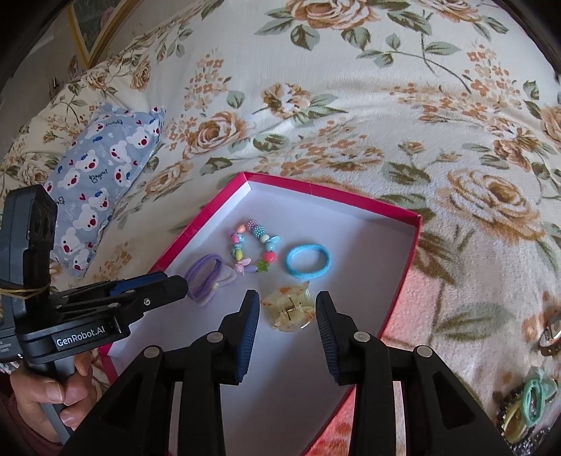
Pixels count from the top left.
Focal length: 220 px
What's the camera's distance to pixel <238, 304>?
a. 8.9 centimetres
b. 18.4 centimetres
b
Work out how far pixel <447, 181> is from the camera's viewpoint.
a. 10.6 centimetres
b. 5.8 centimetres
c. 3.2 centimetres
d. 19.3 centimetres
d
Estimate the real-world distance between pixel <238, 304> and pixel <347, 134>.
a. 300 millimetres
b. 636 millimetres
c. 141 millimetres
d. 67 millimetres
a
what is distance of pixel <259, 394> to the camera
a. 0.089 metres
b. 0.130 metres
b
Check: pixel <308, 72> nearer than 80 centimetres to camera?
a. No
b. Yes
b
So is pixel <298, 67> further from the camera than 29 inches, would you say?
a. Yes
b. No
b
